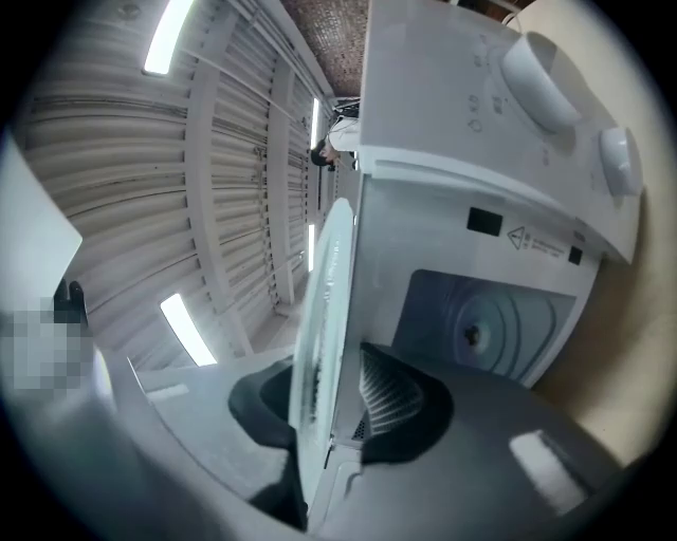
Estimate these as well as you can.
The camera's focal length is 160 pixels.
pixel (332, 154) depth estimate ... 1.0 m.
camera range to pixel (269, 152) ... 2.1 m.
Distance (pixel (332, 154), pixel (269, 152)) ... 1.8 m.
